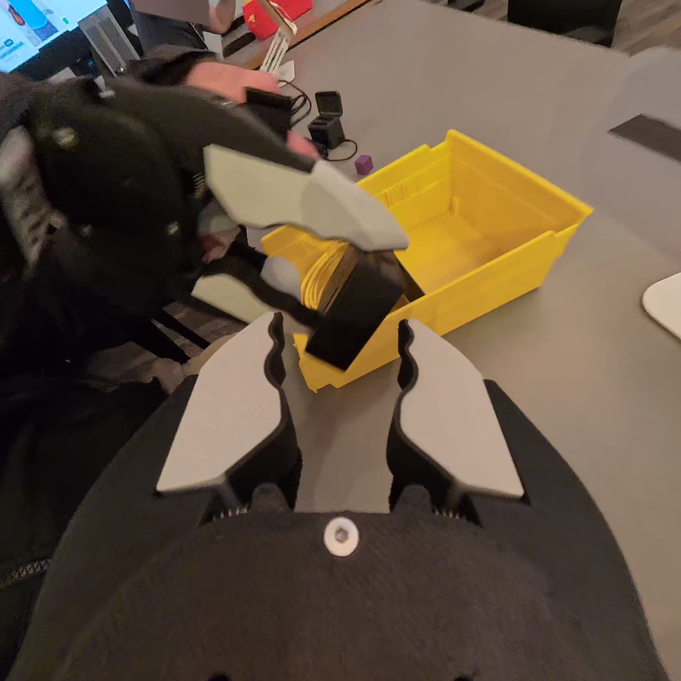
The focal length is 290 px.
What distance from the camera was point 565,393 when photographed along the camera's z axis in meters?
0.27

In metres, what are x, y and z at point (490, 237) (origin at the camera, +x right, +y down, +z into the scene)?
(0.195, -0.134, 0.370)

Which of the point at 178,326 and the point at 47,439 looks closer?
the point at 47,439

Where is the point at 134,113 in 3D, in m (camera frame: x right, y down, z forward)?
(-0.073, -0.080, 0.101)

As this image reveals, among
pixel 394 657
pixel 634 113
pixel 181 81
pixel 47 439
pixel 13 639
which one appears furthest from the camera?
pixel 634 113

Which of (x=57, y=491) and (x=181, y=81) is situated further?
(x=57, y=491)

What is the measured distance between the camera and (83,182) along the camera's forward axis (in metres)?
0.12

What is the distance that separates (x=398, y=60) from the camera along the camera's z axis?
789 millimetres

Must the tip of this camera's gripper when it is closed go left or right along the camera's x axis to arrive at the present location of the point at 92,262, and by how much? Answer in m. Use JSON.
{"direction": "left", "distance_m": 0.129}

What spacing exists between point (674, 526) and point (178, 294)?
37.0 centimetres

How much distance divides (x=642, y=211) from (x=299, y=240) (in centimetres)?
41.5

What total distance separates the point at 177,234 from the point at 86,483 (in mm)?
270

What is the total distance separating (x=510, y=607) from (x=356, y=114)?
2.981 feet

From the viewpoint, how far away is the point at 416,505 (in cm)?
5.7

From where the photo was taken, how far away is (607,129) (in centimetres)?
41.1

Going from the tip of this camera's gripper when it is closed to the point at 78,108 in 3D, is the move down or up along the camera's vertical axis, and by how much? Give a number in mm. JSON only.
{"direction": "up", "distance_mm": 70}

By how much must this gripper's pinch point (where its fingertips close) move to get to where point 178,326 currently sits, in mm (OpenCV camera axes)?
(-434, -27, 623)

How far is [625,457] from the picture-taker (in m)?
0.23

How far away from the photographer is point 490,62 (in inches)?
24.33

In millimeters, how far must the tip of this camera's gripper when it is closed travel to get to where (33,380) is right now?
363

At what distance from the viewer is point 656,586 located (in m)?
0.20

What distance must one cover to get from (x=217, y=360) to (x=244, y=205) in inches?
2.75

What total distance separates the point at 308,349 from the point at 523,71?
30.44 inches

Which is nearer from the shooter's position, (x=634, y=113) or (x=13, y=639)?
(x=13, y=639)

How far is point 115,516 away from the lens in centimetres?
5.5

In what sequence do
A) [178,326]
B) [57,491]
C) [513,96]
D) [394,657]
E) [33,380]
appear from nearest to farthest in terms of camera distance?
1. [394,657]
2. [57,491]
3. [33,380]
4. [513,96]
5. [178,326]

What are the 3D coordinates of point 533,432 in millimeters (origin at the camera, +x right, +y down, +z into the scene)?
(49, 24, 73)
